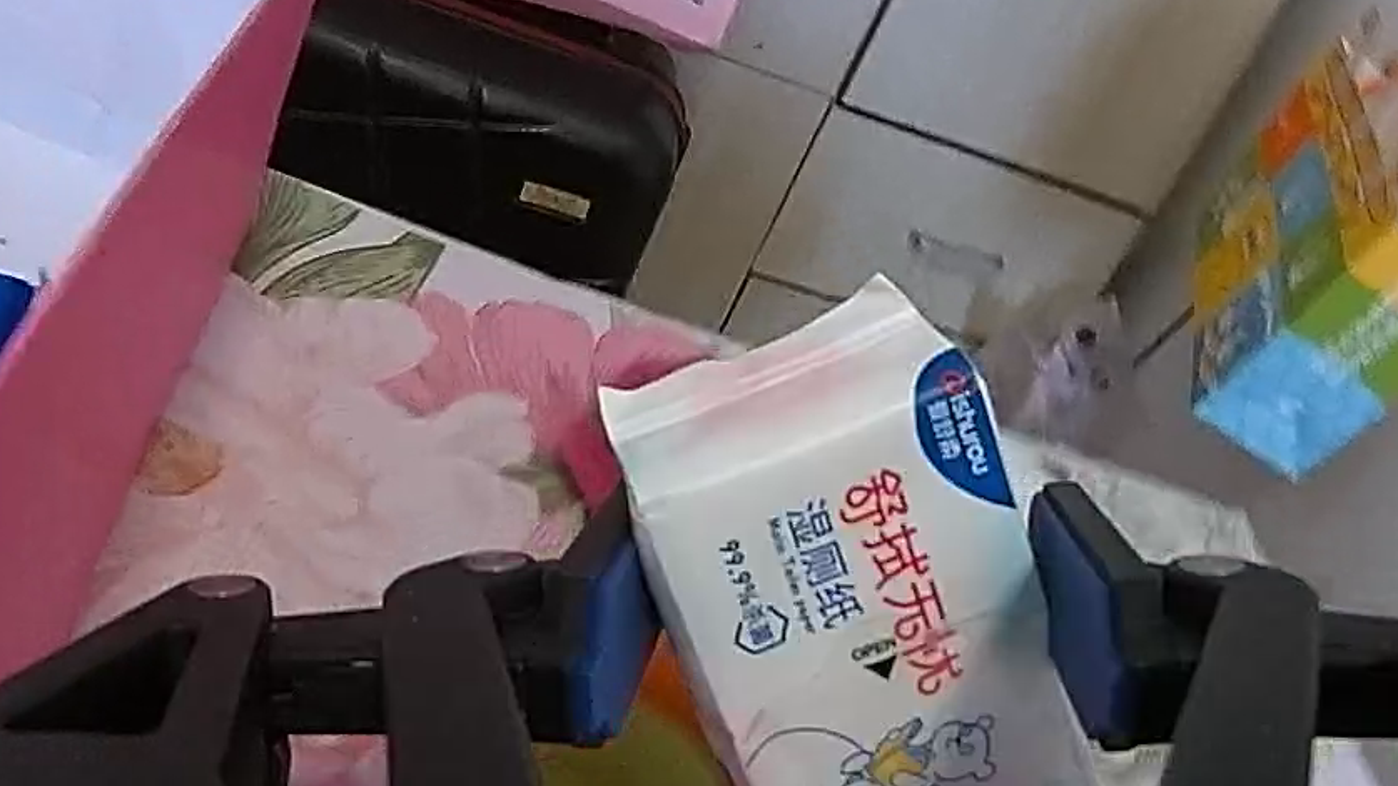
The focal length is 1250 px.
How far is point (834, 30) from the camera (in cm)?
102.4
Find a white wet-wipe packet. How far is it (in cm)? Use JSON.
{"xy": [861, 589], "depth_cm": 12.8}
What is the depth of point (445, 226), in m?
0.793
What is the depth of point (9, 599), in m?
0.143
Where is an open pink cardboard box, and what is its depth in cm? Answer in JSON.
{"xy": [42, 389], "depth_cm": 13.7}
